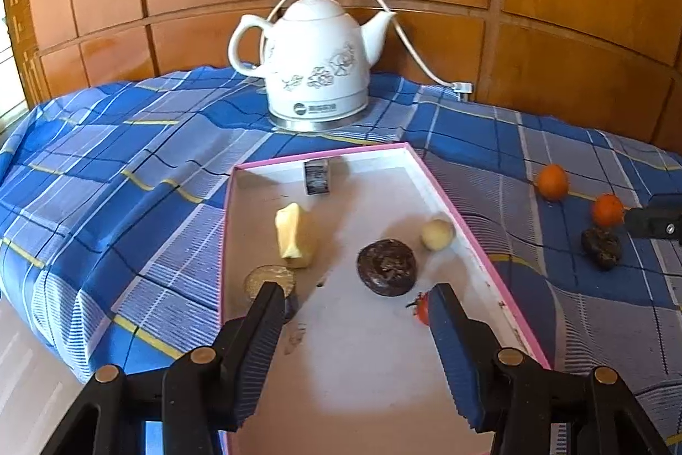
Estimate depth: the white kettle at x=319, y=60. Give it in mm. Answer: From the viewpoint of this photo, the white kettle at x=319, y=60 is 392 millimetres away.
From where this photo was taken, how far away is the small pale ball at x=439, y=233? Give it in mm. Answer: The range from the camera to the small pale ball at x=439, y=233 is 265 millimetres.
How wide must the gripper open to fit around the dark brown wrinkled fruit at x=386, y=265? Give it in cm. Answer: Side to side, the width of the dark brown wrinkled fruit at x=386, y=265 is about 4.3 centimetres.
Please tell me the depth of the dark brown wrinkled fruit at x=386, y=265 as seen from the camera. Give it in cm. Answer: In this image, the depth of the dark brown wrinkled fruit at x=386, y=265 is roughly 23.4 centimetres.
